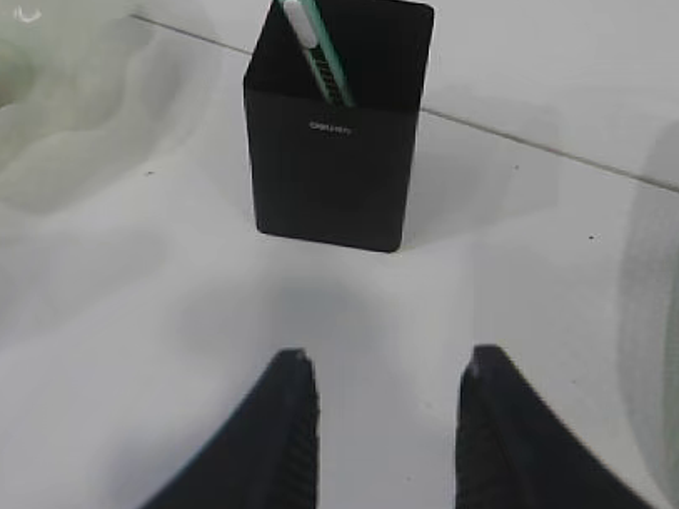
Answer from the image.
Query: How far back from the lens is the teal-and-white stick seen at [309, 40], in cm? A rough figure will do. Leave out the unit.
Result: 39
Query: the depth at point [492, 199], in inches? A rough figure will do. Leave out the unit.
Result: 17
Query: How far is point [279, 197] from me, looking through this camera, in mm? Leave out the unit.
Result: 392
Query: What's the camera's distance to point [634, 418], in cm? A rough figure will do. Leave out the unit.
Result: 36
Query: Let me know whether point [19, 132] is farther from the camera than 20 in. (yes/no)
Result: No.
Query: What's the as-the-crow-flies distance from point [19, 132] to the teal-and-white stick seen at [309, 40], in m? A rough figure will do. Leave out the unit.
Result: 0.16
